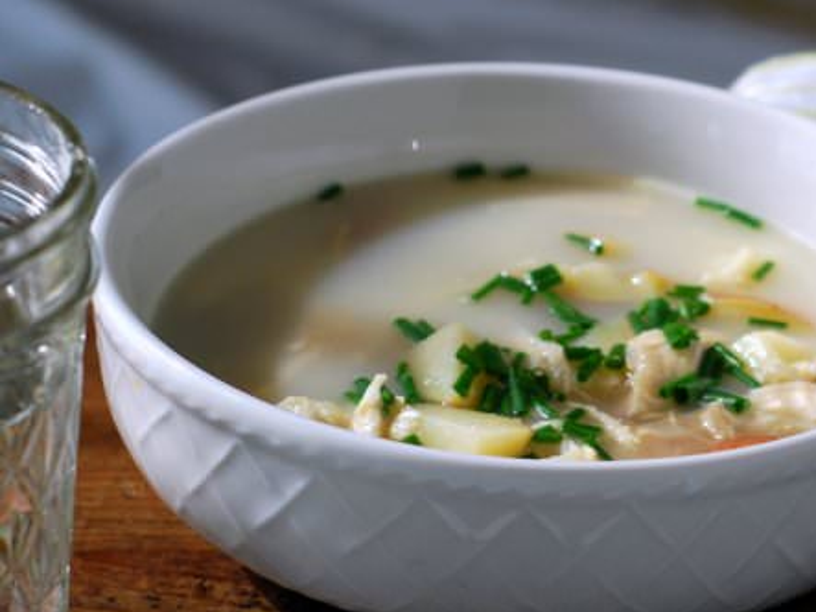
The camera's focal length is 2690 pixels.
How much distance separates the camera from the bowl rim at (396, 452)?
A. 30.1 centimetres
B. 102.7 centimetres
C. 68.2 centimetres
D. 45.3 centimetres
D.

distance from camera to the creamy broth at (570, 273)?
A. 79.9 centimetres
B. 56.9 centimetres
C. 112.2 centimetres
B.

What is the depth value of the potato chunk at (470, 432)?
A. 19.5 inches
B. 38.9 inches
A.

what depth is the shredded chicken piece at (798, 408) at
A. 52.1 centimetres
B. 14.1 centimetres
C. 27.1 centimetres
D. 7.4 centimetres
A.

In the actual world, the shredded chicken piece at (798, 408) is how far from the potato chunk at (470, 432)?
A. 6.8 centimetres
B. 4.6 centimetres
A.

